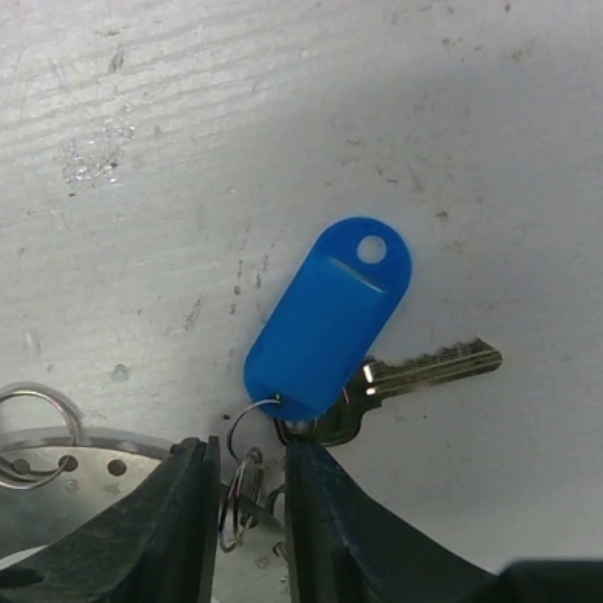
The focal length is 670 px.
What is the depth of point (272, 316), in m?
0.14
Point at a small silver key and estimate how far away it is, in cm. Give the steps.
Position in the image: (466, 361)
Edge pixels: (281, 437), (480, 341)
Apparent size = √((480 − 281)² + (437 − 341)²) = 221 px
Real size ≈ 5.0 cm
Depth = focal length × real size ÷ apparent size = 670 × 5.0 ÷ 221 = 15.2 cm
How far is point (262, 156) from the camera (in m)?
0.14
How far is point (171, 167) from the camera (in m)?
0.14
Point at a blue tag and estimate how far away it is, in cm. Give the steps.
Position in the image: (347, 286)
Edge pixels: (269, 413), (385, 226)
Apparent size = √((385 − 269)² + (413 − 226)²) = 220 px
Real size ≈ 4.7 cm
Depth = focal length × real size ÷ apparent size = 670 × 4.7 ÷ 220 = 14.3 cm
